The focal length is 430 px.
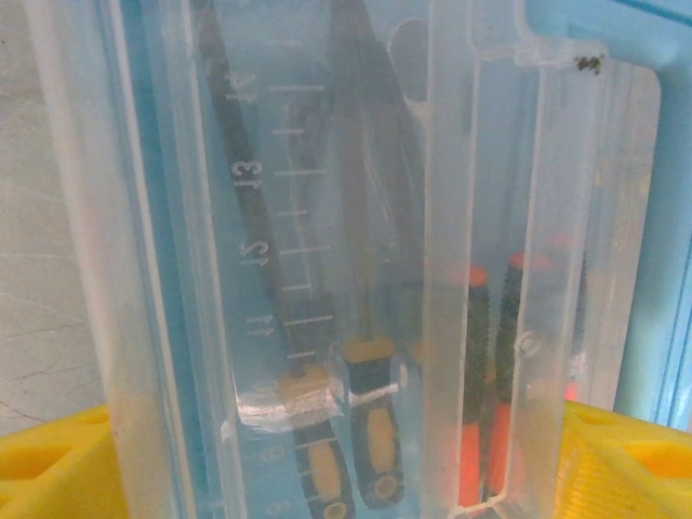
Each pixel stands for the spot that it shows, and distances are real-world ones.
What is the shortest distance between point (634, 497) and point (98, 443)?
84 mm

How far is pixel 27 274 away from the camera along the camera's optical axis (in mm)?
153

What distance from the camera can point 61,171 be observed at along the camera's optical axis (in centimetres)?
14.9

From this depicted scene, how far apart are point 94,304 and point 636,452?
0.167 m

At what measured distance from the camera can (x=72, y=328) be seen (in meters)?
0.163

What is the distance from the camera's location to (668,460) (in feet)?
0.232

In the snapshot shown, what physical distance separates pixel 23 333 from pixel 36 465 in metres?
0.110

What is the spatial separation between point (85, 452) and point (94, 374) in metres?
0.118

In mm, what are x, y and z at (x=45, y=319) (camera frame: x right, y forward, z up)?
(-111, 158, -22)

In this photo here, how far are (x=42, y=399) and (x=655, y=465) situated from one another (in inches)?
7.66

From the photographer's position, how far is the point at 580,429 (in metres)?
0.074

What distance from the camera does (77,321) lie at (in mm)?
163

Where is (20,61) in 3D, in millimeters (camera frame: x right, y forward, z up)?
(-105, 138, 66)

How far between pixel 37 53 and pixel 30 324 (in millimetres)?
95

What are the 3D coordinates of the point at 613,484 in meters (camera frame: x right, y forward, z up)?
(0.043, 0.066, -0.035)

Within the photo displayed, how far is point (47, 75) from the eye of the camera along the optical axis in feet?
0.463

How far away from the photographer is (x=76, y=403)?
169 mm

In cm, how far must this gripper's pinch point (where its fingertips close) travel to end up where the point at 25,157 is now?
14.0

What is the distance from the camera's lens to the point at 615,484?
0.213 feet
